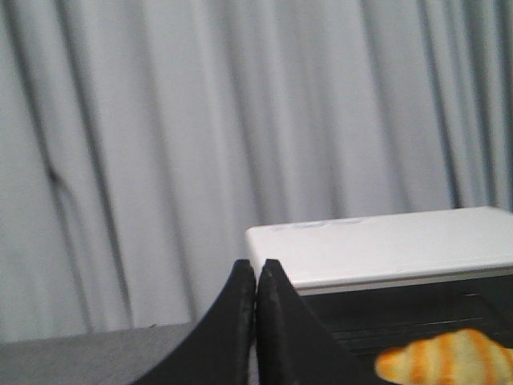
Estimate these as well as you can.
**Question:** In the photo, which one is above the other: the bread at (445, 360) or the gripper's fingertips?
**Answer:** the gripper's fingertips

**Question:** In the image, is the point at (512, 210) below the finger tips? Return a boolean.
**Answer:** false

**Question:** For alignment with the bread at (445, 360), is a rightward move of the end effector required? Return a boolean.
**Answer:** true

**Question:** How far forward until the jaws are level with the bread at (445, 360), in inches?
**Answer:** 7.9 in

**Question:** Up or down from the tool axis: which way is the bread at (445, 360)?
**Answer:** down

